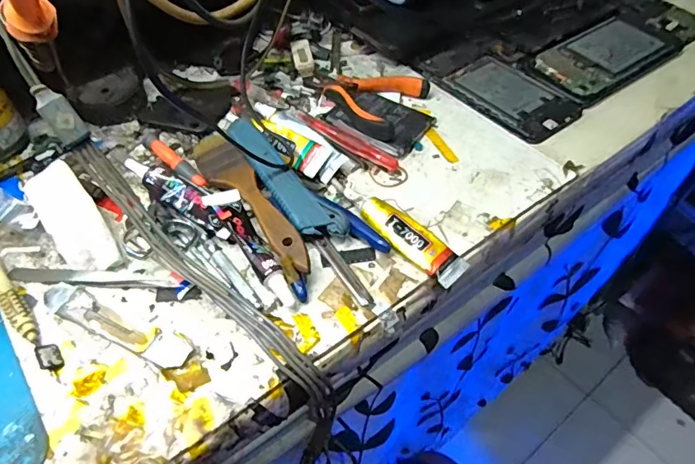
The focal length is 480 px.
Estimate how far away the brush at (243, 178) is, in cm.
36.9
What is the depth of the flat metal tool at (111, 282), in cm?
34.0
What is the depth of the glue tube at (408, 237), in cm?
34.6
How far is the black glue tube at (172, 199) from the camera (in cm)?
37.0
